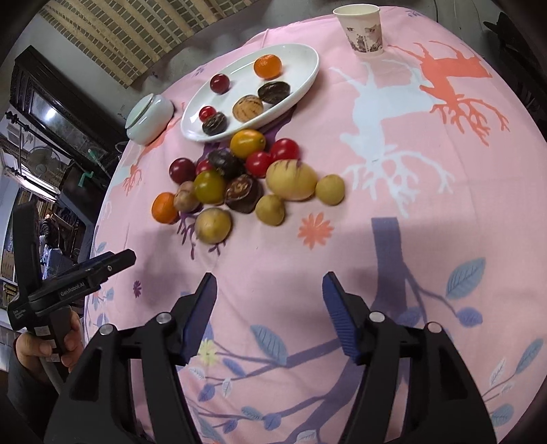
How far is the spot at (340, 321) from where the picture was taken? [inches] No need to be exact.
3 in.
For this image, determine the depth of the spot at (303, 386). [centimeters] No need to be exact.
14 cm.
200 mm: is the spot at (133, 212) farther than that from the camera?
Yes.
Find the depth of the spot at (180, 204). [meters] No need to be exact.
0.24 m.
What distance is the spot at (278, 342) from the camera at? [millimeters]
161 mm.
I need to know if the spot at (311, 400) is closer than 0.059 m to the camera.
No.
